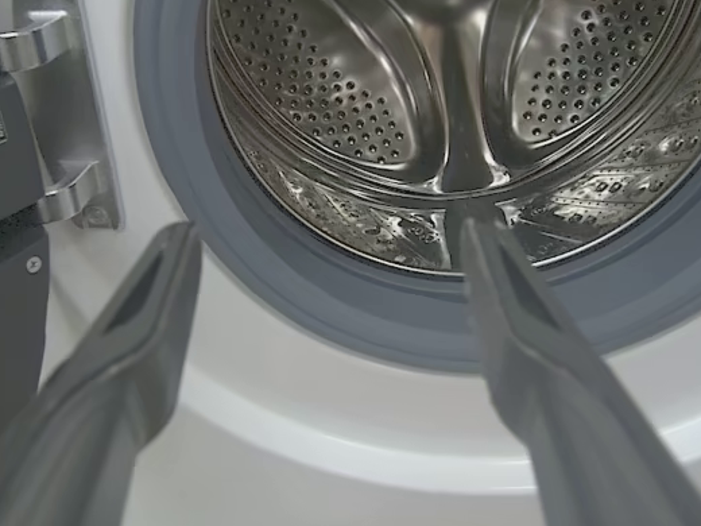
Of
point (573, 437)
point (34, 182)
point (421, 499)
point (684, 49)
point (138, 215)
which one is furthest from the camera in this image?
point (684, 49)

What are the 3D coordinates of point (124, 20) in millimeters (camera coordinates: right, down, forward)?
(-105, -112, 298)

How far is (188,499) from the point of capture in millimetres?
454

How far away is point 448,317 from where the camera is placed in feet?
1.326

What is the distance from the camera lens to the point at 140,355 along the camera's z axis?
85 mm

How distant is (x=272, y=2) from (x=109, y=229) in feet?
1.286

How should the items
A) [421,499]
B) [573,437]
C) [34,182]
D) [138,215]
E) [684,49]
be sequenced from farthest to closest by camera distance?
[684,49]
[421,499]
[138,215]
[34,182]
[573,437]

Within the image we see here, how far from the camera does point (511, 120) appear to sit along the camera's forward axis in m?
0.711

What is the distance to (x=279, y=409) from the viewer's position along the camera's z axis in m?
0.426

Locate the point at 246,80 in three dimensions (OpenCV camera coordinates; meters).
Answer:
(-0.115, -0.199, 0.710)

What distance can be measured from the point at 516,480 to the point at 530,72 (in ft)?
1.403

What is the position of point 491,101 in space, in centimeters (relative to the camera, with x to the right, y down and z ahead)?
(14.9, -17.2, 69.8)

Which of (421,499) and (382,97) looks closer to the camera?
(421,499)

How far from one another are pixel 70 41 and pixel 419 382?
0.877 feet

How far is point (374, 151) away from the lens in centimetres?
74.0

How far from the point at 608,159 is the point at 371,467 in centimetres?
43.1

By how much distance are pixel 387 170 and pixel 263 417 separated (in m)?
0.394

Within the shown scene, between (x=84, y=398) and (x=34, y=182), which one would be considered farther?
(x=34, y=182)

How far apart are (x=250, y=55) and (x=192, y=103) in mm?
406

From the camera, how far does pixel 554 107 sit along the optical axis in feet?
2.299

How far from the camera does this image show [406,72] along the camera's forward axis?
0.681 metres

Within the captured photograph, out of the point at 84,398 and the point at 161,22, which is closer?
the point at 84,398

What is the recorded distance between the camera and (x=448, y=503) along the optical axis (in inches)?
17.10
